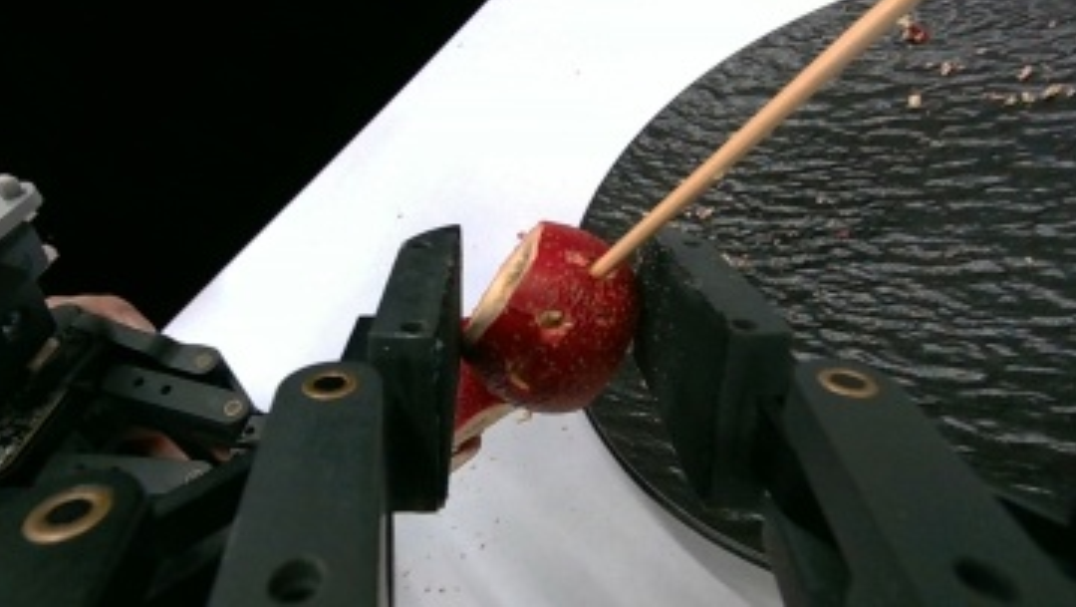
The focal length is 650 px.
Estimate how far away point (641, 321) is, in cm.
10.8
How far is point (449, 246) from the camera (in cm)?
10.1
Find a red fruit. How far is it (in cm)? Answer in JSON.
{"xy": [548, 333], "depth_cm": 9.5}
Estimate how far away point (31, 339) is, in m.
0.181
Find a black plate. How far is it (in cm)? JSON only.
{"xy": [922, 222], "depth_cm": 18.3}
